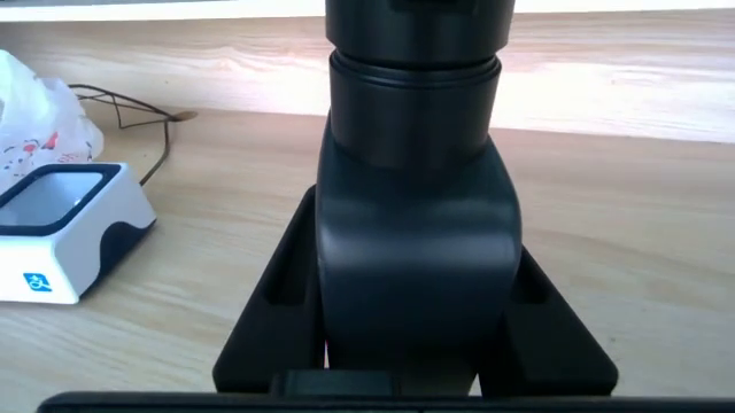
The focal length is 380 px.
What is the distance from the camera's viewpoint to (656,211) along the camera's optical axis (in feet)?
1.057

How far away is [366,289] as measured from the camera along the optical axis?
0.230 feet

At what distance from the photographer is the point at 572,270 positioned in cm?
27.5

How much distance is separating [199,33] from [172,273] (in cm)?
40.6

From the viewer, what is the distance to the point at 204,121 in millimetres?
592

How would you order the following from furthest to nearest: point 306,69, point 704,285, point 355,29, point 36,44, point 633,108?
point 36,44 → point 306,69 → point 633,108 → point 704,285 → point 355,29

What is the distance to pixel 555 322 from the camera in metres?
0.076

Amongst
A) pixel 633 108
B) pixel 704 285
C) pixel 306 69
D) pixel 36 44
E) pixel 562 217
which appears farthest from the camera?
pixel 36 44

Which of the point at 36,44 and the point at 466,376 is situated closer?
the point at 466,376

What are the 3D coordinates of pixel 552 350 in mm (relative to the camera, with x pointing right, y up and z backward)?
(34, -27, -70)

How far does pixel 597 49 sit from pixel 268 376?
48.0 cm

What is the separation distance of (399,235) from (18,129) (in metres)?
0.501

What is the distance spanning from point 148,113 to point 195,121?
0.114 meters

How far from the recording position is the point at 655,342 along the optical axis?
0.225 metres

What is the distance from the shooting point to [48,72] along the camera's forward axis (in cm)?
72.0

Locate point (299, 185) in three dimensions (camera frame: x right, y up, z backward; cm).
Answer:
(-7.4, 2.2, -40.9)

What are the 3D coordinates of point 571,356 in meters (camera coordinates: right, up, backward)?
(0.037, -0.028, -0.068)

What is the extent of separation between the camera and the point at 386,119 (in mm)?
67

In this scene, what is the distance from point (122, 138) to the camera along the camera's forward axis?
0.563 m

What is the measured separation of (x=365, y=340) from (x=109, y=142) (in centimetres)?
62.1

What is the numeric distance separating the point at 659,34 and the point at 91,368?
56.5 centimetres

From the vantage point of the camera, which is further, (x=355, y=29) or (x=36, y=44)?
(x=36, y=44)
